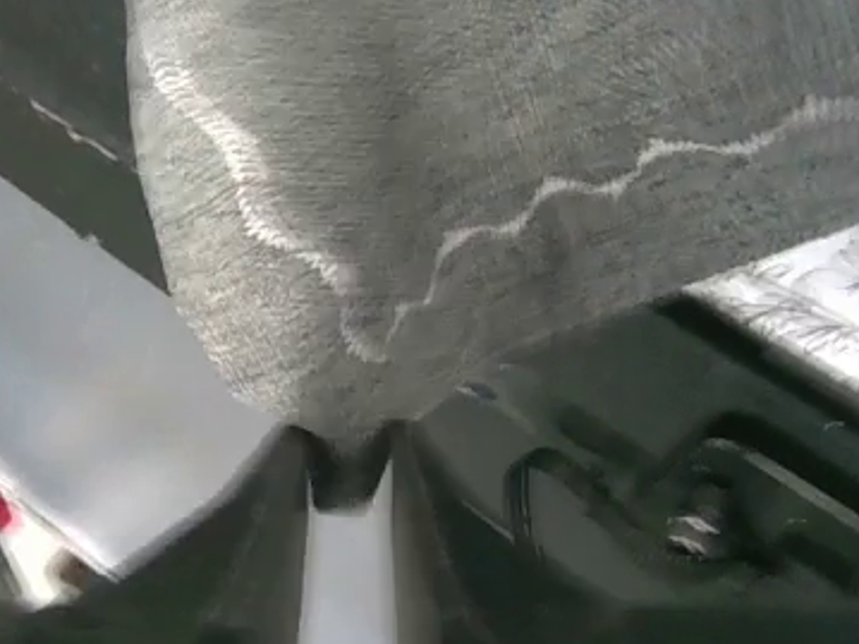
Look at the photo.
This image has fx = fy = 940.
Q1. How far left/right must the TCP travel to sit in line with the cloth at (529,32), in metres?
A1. Right: 0.022 m.

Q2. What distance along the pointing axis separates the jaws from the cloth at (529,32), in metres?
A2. About 0.016 m.

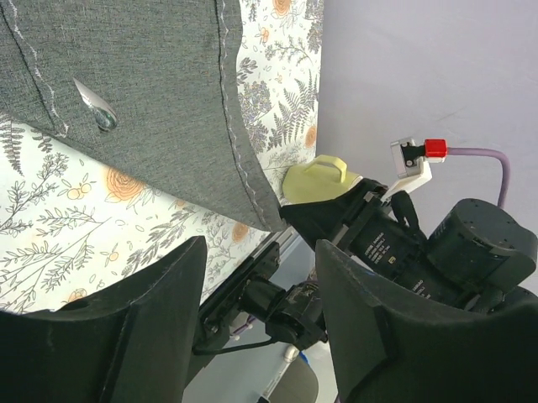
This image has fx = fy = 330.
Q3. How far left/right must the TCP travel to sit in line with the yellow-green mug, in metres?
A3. Right: 0.090 m.

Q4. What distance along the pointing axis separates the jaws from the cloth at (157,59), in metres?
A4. About 0.187 m.

